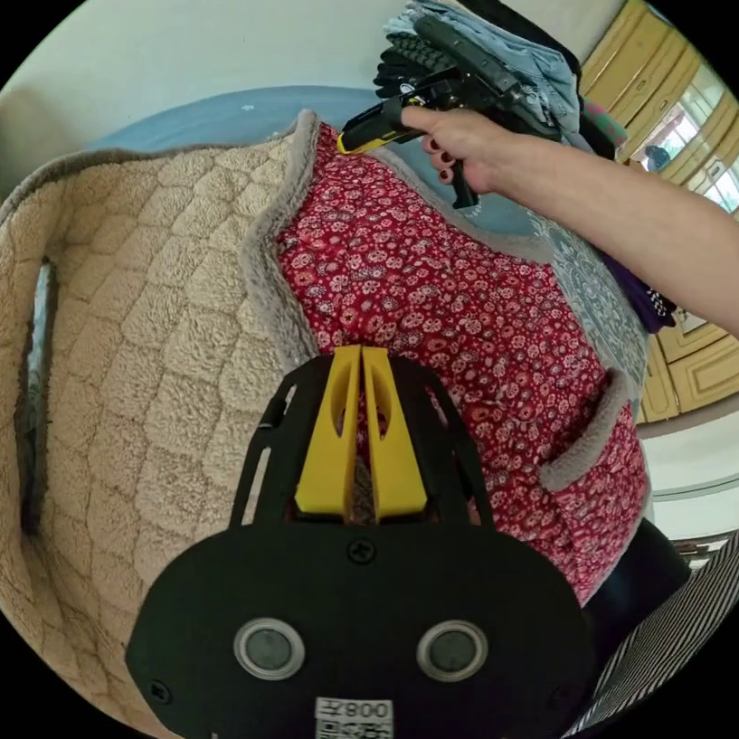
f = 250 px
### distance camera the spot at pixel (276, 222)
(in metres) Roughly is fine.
0.19 metres

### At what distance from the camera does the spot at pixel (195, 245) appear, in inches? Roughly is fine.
7 inches

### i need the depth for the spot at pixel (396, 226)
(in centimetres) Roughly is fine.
24 centimetres

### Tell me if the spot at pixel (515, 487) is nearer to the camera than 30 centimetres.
yes

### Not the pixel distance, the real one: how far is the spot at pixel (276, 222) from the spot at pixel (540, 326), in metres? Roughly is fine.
0.29 metres

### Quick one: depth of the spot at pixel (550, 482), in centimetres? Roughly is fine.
18 centimetres

